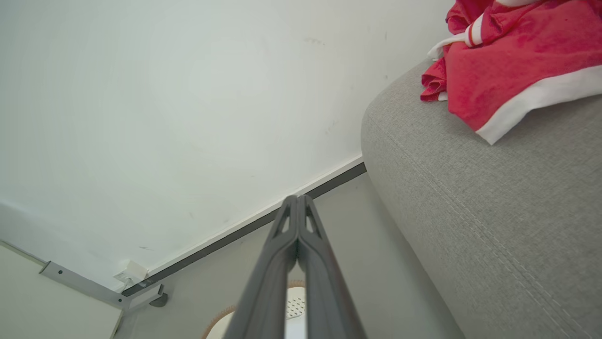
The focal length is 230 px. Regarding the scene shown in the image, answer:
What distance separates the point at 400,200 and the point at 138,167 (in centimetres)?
73.2

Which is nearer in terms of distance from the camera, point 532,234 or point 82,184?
point 532,234

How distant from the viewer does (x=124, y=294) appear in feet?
3.196

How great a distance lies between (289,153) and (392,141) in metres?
0.432

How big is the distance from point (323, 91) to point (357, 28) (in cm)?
16.1

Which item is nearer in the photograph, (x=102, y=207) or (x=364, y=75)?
(x=364, y=75)

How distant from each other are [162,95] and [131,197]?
0.373 metres

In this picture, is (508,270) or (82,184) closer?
(508,270)

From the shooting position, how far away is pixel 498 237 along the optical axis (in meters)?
0.171

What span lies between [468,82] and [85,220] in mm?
1087

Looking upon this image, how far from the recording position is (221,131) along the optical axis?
64.6 centimetres

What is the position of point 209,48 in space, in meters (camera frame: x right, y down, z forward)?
(-0.211, -0.322, 0.525)

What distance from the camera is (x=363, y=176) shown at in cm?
77.9

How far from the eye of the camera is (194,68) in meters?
0.545

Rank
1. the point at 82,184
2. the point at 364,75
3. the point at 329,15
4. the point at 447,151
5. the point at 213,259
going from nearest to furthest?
the point at 447,151 < the point at 329,15 < the point at 364,75 < the point at 82,184 < the point at 213,259

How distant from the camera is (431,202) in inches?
9.37

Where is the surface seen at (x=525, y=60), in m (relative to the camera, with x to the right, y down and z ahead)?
(0.176, -0.099, 0.167)

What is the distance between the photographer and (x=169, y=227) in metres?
0.835

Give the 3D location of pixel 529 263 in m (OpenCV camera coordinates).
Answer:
(0.158, 0.053, 0.149)

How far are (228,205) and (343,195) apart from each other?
0.398m

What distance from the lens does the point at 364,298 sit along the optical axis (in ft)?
1.677

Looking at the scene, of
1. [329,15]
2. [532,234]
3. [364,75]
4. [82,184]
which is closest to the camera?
[532,234]

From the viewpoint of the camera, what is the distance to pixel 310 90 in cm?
60.8
